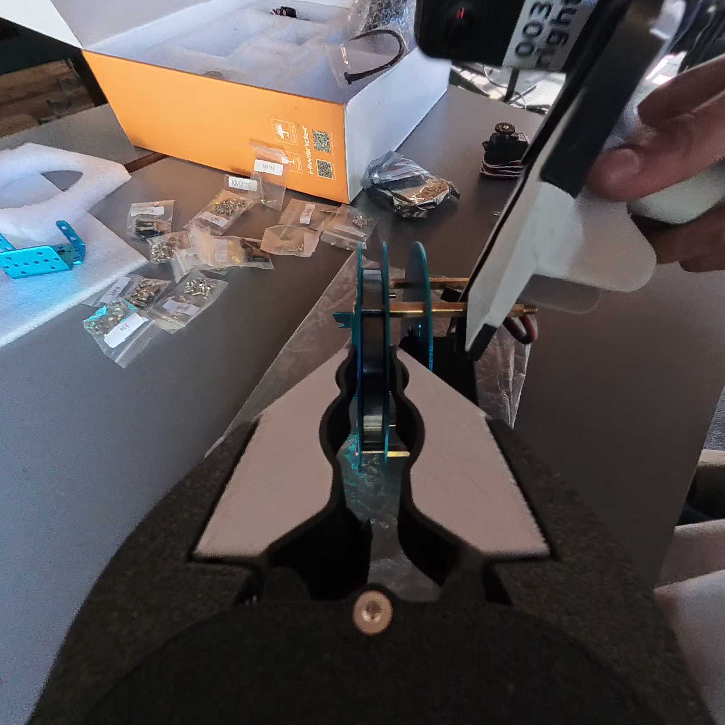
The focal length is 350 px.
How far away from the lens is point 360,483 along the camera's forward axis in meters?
0.213

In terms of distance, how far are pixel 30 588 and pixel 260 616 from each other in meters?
0.223

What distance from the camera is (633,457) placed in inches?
8.67

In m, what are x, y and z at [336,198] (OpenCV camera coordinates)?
(-0.026, -0.165, 0.375)

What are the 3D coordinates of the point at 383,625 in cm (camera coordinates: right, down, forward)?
(0.3, 3.9, 4.9)

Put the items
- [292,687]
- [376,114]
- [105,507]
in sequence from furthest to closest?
[376,114]
[105,507]
[292,687]

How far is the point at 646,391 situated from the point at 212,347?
1.066ft

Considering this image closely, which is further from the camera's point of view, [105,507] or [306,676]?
[105,507]

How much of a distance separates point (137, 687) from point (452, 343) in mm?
146

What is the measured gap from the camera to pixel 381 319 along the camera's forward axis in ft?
0.470

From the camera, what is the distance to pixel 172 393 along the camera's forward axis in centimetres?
25.1

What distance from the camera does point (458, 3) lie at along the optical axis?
0.541 ft

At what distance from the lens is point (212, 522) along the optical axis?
0.068 metres

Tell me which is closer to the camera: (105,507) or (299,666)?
(299,666)

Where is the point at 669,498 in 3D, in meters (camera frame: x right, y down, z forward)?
(0.191, 0.086, 0.205)

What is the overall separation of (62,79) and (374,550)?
11.251ft

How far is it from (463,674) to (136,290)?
34.4 cm

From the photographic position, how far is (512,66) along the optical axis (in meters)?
0.187

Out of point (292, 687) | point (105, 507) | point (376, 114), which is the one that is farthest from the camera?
point (376, 114)

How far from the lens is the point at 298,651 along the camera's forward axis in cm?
4.5

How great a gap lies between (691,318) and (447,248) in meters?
0.215

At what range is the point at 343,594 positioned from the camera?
0.179m
